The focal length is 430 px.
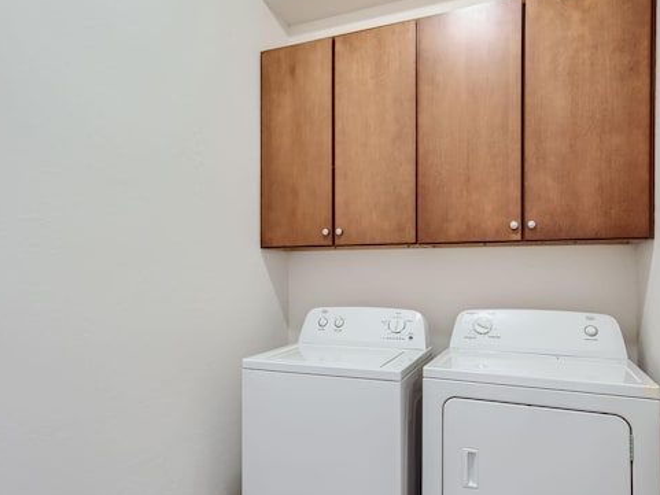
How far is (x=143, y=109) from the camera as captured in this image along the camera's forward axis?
141 centimetres

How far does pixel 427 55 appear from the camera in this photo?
1.76 meters

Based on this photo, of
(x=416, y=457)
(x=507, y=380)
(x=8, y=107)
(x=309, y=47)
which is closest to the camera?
(x=8, y=107)

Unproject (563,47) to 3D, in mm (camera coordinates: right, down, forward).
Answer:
(850, -729, 1553)

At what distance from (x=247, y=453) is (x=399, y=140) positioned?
1369 millimetres

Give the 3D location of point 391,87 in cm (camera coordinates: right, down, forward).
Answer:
(26, -68, 182)

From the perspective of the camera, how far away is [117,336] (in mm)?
1295

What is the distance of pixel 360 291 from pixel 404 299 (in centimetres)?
23

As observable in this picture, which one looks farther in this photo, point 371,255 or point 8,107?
point 371,255

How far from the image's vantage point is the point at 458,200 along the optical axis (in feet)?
5.58

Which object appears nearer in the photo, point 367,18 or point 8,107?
point 8,107

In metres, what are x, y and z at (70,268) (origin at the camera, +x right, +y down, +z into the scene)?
(-0.70, 0.06, 1.17)

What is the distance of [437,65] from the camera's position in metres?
1.75

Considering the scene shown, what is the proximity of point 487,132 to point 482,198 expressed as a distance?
256 millimetres

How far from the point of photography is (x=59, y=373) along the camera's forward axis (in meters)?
1.13

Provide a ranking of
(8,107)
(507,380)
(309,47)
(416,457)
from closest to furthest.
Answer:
(8,107)
(507,380)
(416,457)
(309,47)

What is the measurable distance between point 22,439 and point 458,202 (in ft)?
5.13

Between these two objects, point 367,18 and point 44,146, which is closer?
point 44,146

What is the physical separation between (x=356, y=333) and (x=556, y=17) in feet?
4.83

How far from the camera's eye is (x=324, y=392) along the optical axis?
1.46 m

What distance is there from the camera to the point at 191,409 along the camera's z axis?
157 centimetres

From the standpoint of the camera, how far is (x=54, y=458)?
1109 mm

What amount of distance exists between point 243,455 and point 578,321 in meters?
1.37
